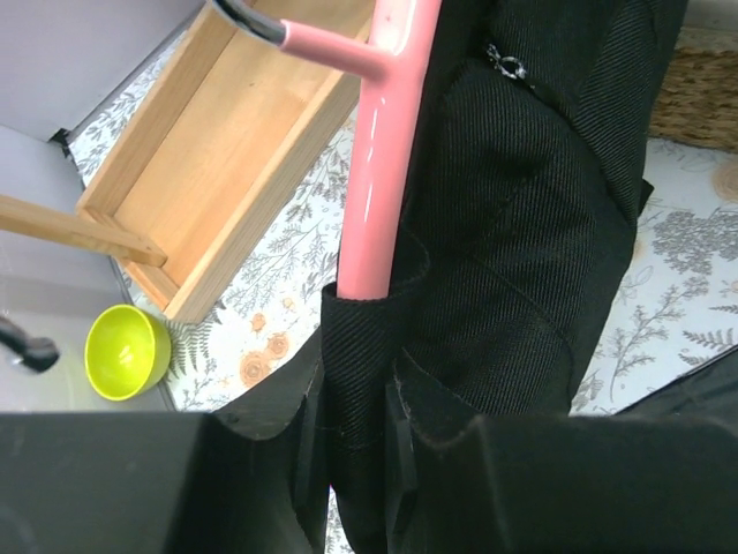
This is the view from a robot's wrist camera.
What depth does the camera see point (428, 338) at? No need to be exact.
Somewhere near 15 centimeters.
Distance from point (552, 312) to point (428, 338)? No need to be exact.
My estimate is 4 centimeters.
Is the distance from the camera to point (552, 312) smaller than the distance from the camera to point (349, 134)?
Yes.
Which is further into the scene, point (462, 421) or point (81, 270)?
Farther: point (81, 270)
In this picture, how far from the camera is point (187, 91)? No need to be exact.
Around 60 centimeters.
Would you say point (481, 180) sits under 19 centimeters away from the camera?
Yes.
